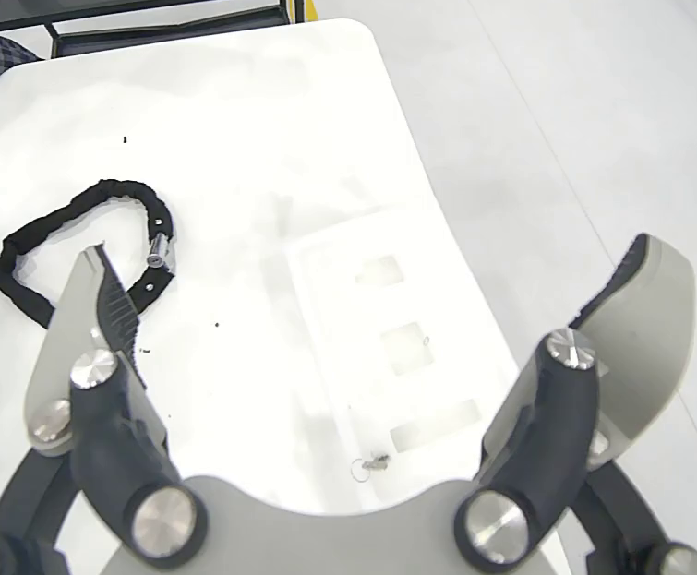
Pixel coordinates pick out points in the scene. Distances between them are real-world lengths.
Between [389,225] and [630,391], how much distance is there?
458 mm

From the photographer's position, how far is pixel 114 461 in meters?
0.074

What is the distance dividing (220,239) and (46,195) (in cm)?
23.9

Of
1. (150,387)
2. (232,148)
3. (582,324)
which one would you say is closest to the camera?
(582,324)

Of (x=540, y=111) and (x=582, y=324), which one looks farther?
(x=540, y=111)

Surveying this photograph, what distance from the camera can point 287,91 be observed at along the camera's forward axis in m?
0.627

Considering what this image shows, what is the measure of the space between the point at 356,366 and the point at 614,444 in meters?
0.407

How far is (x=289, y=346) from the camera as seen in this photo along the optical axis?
524 mm

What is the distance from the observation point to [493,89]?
137.8 cm

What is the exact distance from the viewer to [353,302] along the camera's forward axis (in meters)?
0.505

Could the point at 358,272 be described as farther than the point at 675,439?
No

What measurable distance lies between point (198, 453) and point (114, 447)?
452 millimetres

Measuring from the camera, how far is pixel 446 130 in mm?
1314

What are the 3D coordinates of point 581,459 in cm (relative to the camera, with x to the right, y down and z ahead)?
(3.7, 2.8, 7.4)

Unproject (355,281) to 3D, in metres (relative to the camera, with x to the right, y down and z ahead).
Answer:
(0.004, -0.006, 0.512)

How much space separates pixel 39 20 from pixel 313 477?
1.136m

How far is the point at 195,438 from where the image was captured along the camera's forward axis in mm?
489

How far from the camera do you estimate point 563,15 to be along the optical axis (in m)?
1.503

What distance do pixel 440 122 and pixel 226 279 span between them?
1025mm

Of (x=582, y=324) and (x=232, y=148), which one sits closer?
(x=582, y=324)

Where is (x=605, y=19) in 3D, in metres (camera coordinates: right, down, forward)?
(0.967, -0.997, 1.505)

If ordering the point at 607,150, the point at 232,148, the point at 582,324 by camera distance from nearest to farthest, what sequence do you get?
the point at 582,324 < the point at 232,148 < the point at 607,150

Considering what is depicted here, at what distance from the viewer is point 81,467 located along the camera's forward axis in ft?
0.243
